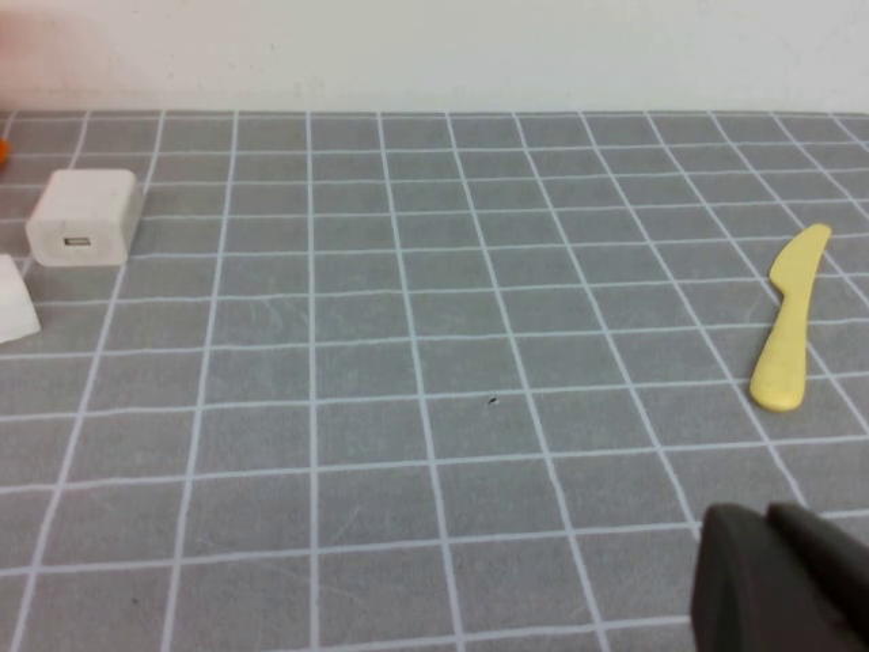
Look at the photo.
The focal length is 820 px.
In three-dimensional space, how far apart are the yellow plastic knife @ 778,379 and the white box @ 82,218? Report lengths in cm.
35.7
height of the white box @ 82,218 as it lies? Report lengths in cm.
2.7
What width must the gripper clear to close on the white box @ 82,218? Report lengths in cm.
5.5
